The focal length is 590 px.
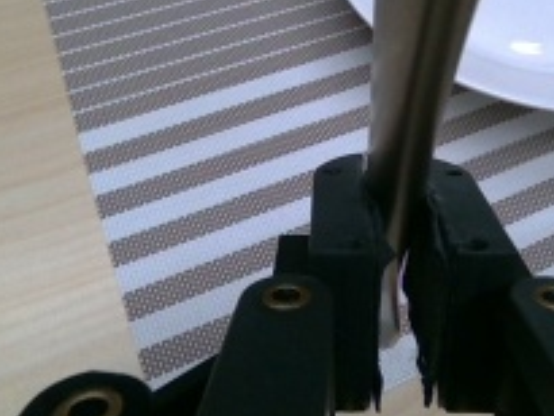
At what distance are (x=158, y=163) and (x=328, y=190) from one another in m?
0.174

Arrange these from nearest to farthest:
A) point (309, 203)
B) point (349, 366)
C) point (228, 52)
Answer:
point (349, 366), point (309, 203), point (228, 52)

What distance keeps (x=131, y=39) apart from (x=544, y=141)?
0.663 ft

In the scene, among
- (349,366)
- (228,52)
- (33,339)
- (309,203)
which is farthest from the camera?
(228,52)

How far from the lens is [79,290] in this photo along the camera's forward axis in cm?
22.8

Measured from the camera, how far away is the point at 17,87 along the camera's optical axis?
277 millimetres

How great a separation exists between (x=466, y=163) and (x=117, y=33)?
0.178 meters

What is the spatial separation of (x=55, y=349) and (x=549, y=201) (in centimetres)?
20.1

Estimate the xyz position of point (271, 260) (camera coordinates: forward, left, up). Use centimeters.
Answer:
(23.0, 0.1, -2.0)

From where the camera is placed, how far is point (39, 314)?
0.737ft

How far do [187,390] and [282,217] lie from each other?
0.560ft

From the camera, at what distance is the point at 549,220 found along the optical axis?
0.769 ft

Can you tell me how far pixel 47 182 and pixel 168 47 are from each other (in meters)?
0.087

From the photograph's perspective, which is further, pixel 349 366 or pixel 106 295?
pixel 106 295

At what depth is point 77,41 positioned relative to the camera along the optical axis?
290mm

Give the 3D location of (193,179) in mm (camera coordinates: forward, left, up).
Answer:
(250, 34, 12)

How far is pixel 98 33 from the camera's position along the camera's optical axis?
0.292 meters

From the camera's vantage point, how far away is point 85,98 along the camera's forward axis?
273mm

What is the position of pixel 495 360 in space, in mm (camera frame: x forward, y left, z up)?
(79, -30, -21)

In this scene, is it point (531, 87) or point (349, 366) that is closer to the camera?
point (349, 366)

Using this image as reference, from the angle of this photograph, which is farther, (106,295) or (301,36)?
(301,36)

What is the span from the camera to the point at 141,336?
219 mm

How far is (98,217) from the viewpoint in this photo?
24.3cm
